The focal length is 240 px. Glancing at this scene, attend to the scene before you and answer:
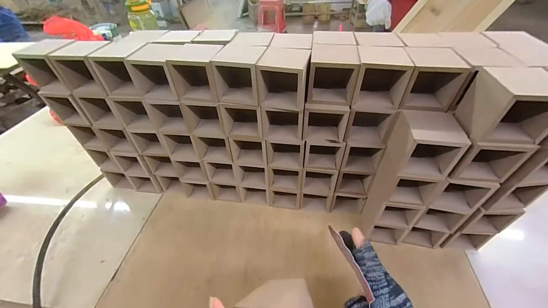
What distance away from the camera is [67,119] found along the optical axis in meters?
0.43

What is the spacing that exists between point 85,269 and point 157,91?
0.33 metres

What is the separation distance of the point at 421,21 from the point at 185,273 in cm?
101.4

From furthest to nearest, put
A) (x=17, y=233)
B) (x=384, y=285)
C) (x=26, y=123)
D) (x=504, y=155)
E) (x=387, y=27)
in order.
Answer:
(x=387, y=27) → (x=26, y=123) → (x=17, y=233) → (x=504, y=155) → (x=384, y=285)

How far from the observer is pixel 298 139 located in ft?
1.20

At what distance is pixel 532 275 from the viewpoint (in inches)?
15.61

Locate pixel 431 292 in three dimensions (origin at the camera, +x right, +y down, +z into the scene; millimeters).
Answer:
(249, 218, 373)

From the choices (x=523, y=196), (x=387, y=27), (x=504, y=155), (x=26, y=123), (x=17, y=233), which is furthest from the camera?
(x=387, y=27)

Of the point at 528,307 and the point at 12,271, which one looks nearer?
the point at 528,307

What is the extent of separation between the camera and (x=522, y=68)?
273mm

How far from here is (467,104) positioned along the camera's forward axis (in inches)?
11.26

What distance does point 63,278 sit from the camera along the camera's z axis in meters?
0.40

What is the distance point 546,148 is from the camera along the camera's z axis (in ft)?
0.85

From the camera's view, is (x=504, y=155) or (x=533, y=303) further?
(x=533, y=303)

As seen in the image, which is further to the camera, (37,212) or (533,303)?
(37,212)

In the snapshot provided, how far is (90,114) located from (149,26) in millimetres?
739

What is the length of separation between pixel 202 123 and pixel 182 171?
13.1 centimetres

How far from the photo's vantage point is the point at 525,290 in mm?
378

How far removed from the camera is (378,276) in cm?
25.3

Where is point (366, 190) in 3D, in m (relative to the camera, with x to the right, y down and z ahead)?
(0.169, 0.067, 0.434)

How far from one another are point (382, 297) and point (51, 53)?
53.2 centimetres

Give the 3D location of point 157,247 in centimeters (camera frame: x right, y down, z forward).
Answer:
(-21.7, 17.4, 44.0)

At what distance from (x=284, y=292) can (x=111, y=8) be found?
1.68m
